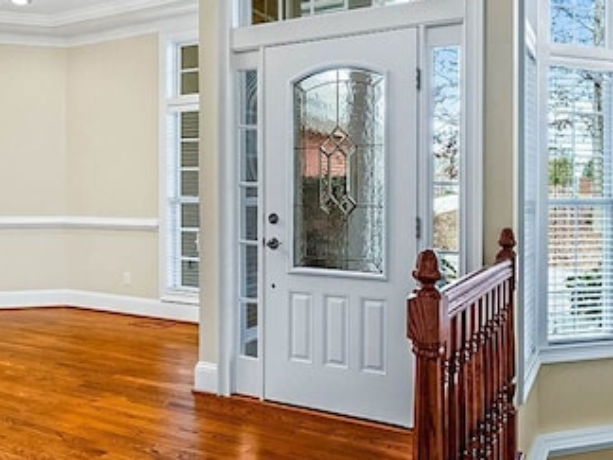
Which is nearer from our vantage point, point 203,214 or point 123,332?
point 203,214

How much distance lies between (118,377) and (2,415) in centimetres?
79

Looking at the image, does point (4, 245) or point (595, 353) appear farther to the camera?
point (4, 245)

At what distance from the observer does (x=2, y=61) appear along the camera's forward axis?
6.30m

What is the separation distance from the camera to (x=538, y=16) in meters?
3.57

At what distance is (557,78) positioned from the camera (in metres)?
3.73

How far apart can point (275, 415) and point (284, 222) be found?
1.02 m

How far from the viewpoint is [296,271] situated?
3478mm

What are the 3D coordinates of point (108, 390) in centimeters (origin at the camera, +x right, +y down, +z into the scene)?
(-116, 94, 383)

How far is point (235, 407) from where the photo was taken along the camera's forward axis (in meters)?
3.51

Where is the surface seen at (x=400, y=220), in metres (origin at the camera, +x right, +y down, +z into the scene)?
(0.47, -0.05, 3.18)

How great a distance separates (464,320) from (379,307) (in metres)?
1.31

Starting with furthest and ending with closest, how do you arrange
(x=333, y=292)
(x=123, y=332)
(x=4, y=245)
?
(x=4, y=245) > (x=123, y=332) > (x=333, y=292)

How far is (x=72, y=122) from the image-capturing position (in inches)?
253

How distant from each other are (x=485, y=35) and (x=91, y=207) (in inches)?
183

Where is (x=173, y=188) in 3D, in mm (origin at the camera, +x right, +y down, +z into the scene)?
(-1224, -389, 5901)

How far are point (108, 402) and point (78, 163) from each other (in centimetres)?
344

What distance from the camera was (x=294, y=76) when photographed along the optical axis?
3415mm

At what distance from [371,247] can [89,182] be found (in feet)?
13.2

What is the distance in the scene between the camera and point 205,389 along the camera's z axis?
3.77m

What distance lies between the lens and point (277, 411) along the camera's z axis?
11.3ft

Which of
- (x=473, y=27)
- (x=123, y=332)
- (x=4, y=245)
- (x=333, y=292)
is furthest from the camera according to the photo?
(x=4, y=245)

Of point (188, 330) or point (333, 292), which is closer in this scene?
point (333, 292)
